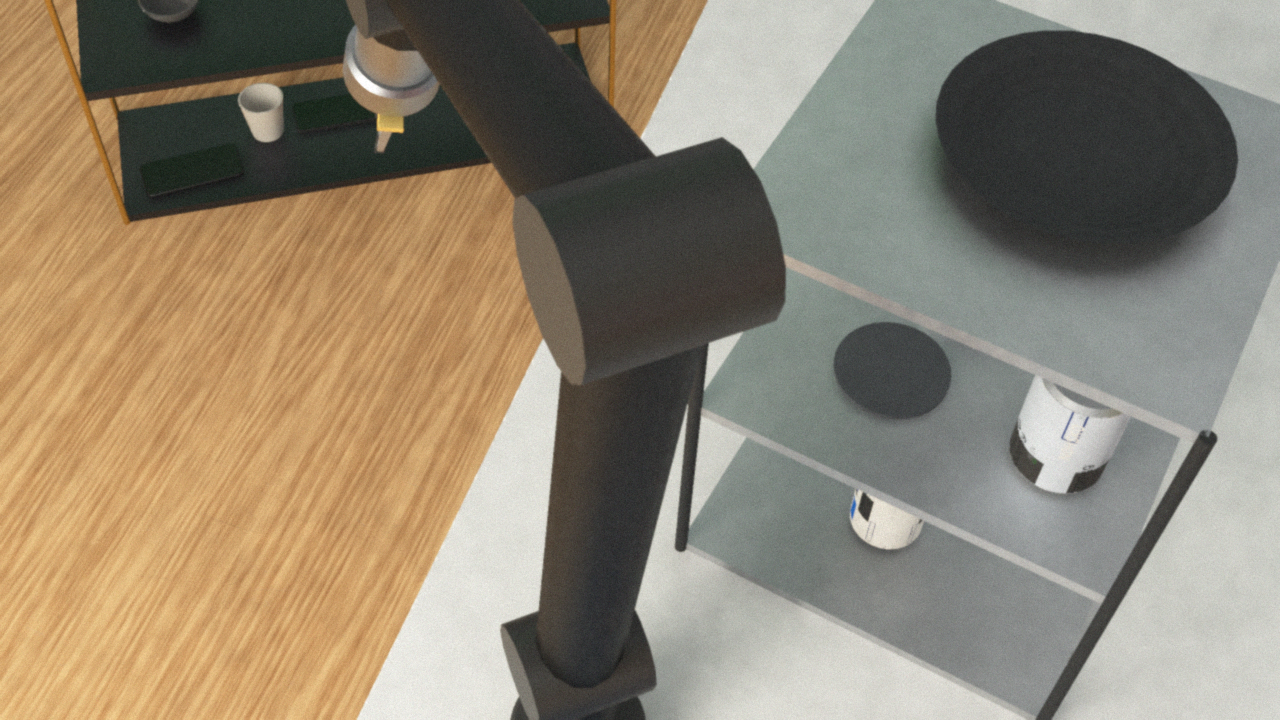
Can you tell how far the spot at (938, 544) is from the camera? about 1.38 meters
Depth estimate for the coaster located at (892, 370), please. about 1.23 meters
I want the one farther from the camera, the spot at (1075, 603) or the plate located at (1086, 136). the spot at (1075, 603)
